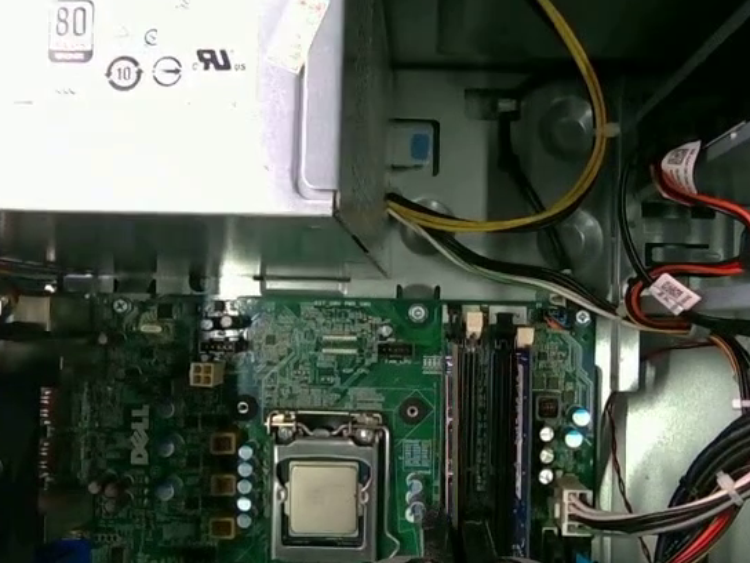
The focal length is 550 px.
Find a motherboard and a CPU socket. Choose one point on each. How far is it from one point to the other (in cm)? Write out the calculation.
Motherboard: pixel (251, 440), depth: about 24.0 cm
CPU socket: pixel (331, 478), depth: about 23.4 cm
Gap in the image plane: about 3.9 cm
Depth gap = 24.0 - 23.4 = 0.6 cm
Total distance = sqrt(gap in the image plane^2 + depth gap^2) = sqrt(3.9^2 + 0.6^2) = 3.9 cm
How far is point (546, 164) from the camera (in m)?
0.25
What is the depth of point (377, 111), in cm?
17.2
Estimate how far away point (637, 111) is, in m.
0.24
